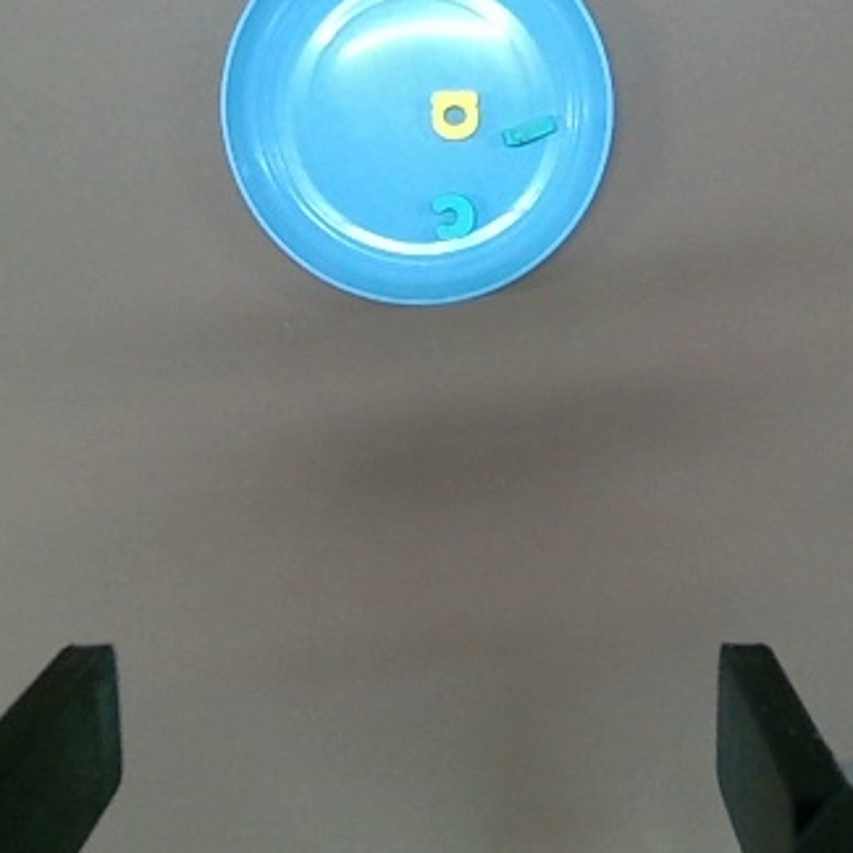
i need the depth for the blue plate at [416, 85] 0.528 m
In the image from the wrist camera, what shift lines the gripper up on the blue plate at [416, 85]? 0.027 m left; 0.132 m up
